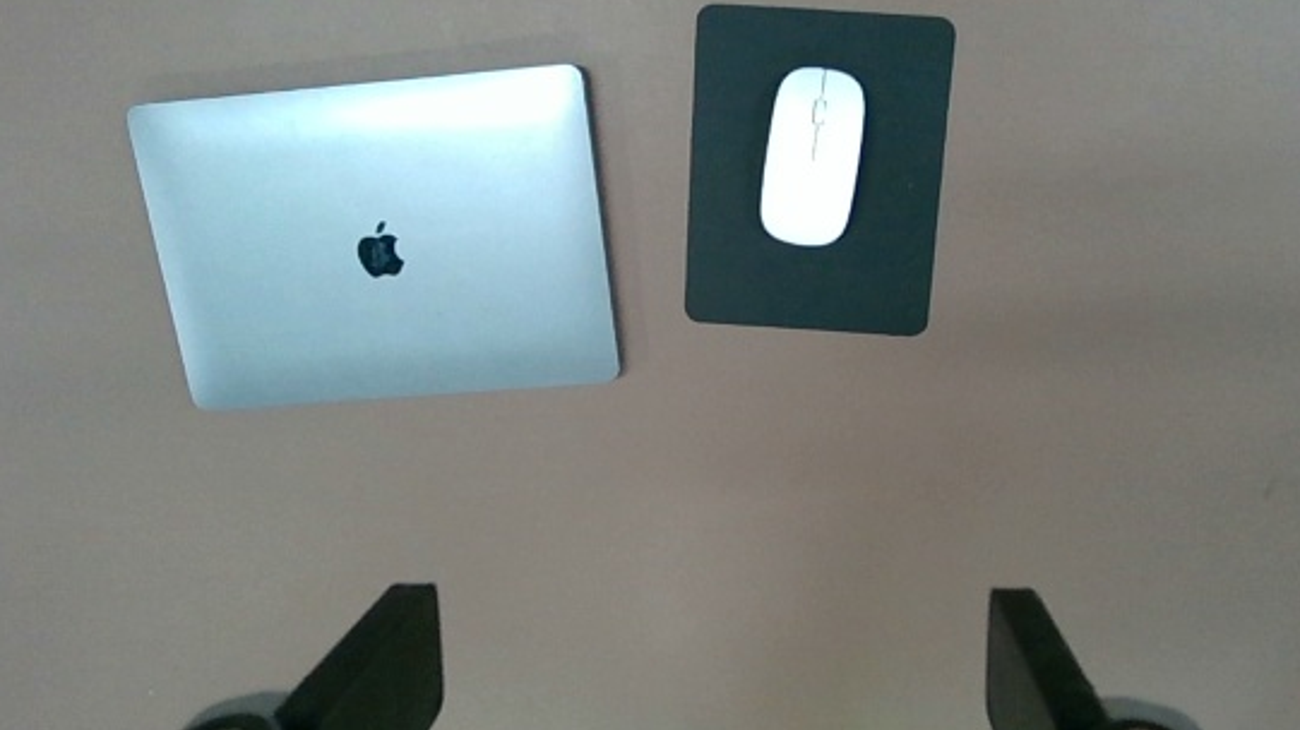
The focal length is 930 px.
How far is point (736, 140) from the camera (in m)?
0.61
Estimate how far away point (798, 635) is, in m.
0.69
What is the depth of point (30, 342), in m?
0.65
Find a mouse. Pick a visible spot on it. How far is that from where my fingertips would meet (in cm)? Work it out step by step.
Where the fingertips would meet: at (713, 636), depth ≈ 16.4 cm
Mouse: at (820, 104), depth ≈ 58.0 cm
Ahead = object depth - fingertip depth = 58.0 - 16.4 = 41.6 cm
Right of the fingertips ≈ 4.1 cm
Down from the fingertips ≈ -17.4 cm
Straight-line distance = √(ahead² + right² + down²) = √(41.6² + 4.1² + (-17.4)²) = 45.3 cm
